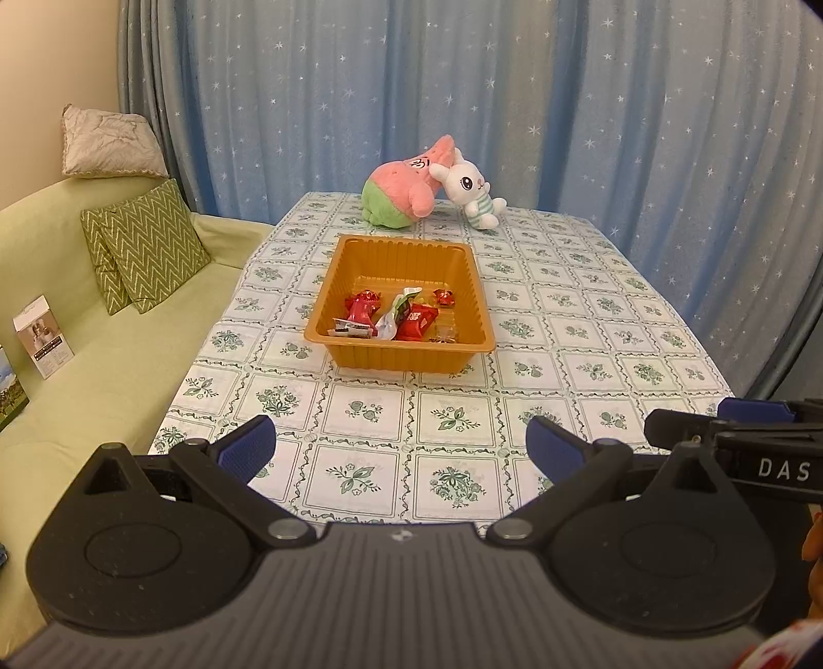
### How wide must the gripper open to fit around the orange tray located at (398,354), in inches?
8.5

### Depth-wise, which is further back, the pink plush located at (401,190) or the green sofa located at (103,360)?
green sofa

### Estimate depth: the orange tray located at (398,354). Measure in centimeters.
44.5

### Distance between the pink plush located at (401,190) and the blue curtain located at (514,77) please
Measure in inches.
18.9

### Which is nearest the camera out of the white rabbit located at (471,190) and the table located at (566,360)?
table

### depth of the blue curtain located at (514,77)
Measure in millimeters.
818

